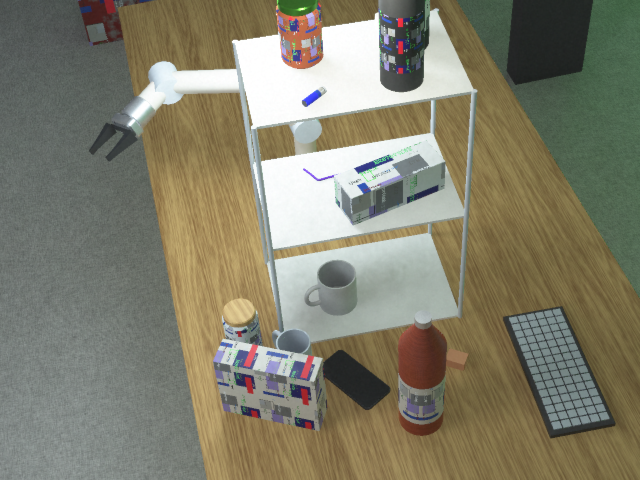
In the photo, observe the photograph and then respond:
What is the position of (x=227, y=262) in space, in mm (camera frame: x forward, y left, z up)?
(2325, 211, -51)

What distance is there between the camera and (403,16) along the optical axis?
1635 millimetres

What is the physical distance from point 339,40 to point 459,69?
0.233 m

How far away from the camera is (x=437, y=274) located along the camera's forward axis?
225.5 cm

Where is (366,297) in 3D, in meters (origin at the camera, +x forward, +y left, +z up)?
(2.221, -0.101, -0.125)

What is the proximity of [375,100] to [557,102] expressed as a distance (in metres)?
2.121

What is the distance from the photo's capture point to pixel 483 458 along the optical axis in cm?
193.6

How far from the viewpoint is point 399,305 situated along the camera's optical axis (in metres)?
2.200

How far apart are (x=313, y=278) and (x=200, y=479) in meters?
0.769

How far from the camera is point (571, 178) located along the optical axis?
11.214 feet

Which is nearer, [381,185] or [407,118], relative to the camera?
[381,185]

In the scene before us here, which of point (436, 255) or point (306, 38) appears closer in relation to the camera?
point (306, 38)

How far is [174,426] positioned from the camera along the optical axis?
283.0cm

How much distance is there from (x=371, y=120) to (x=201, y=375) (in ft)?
2.887

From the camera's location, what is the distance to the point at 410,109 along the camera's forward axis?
266.2cm

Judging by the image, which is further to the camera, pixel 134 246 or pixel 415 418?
pixel 134 246

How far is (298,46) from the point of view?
69.50 inches
